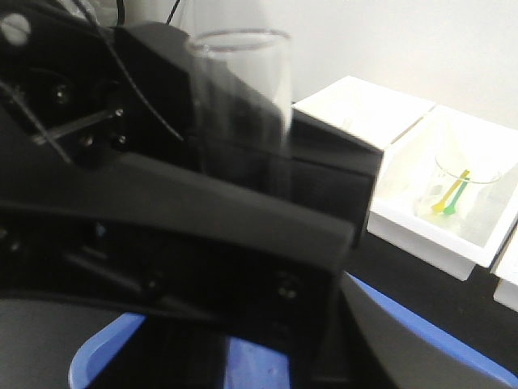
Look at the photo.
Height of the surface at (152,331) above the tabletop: 298 millimeters
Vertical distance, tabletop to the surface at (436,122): 90 millimeters
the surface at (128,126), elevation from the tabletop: 317 millimeters
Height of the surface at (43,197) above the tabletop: 334 millimeters
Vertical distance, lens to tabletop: 375 millimeters
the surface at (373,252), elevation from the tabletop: 0 millimeters
